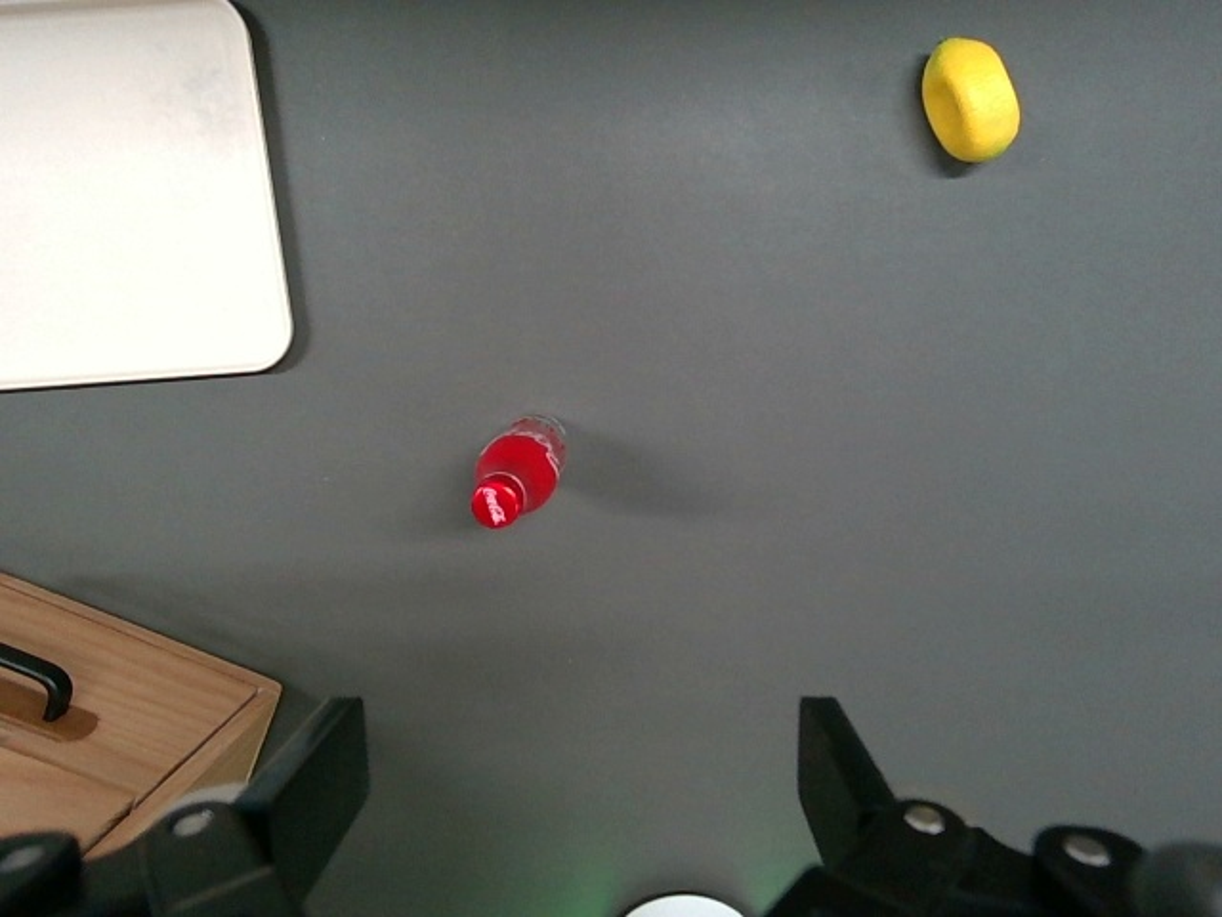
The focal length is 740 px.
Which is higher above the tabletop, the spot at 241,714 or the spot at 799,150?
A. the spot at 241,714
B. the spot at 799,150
A
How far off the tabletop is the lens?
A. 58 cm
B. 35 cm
A
